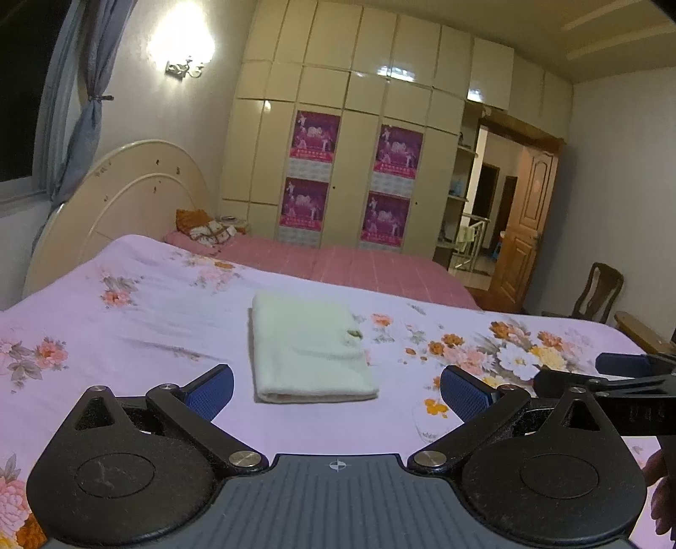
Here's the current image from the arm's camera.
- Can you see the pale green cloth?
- yes
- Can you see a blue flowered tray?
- no
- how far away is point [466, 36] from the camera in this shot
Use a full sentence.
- Along the camera's viewing axis, point [466, 36] is 2.2 m out.
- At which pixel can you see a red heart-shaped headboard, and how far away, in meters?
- I can't spot any red heart-shaped headboard.
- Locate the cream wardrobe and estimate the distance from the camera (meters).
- [359, 85], 2.4 m
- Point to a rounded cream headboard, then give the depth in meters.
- [127, 199], 1.3 m
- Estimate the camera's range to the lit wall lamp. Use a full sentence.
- The z-distance from the camera to the lit wall lamp is 1.4 m.
